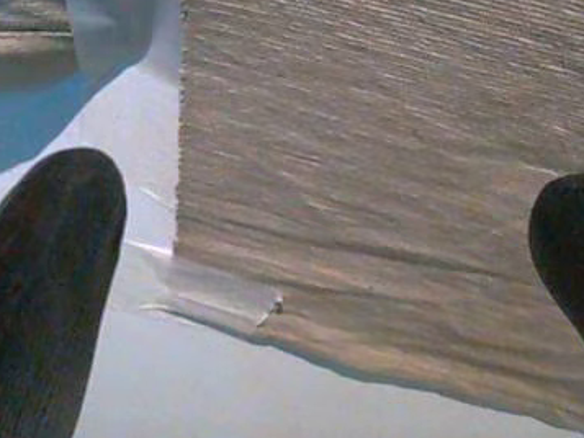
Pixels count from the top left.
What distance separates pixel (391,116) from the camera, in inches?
7.7 inches
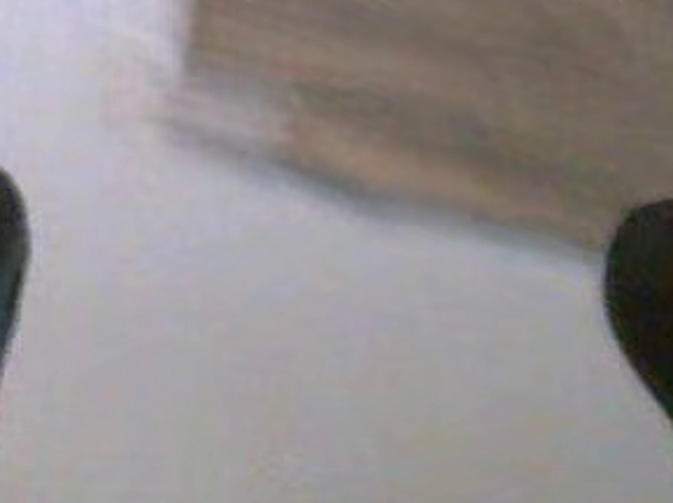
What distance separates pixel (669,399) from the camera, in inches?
3.9 inches
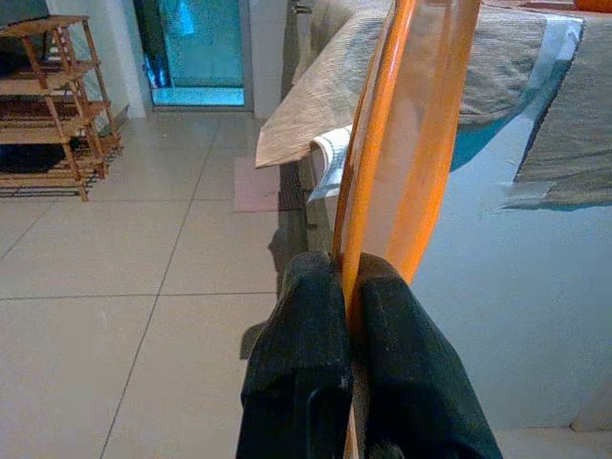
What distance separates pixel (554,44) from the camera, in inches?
14.8 inches
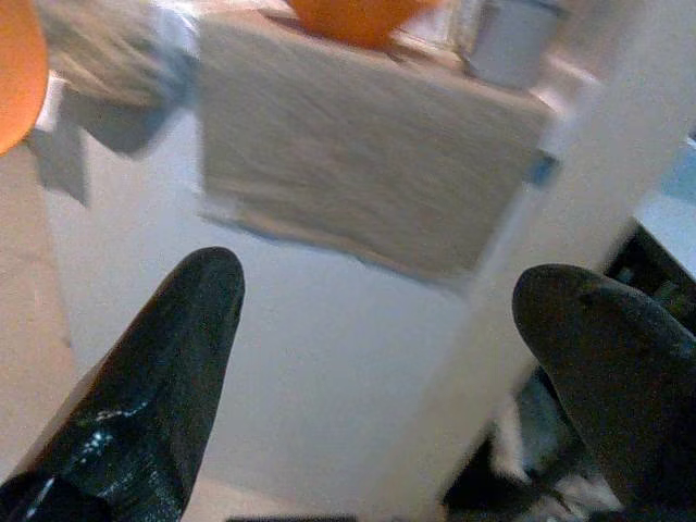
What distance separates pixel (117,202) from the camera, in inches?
20.9 inches
